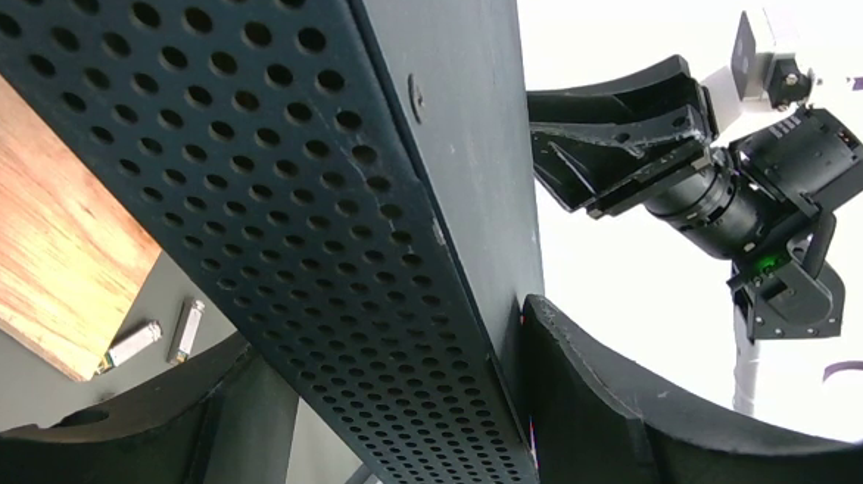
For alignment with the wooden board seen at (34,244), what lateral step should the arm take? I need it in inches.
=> Left: 9.0 in.
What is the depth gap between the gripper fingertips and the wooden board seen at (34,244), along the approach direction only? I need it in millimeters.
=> 136 mm.
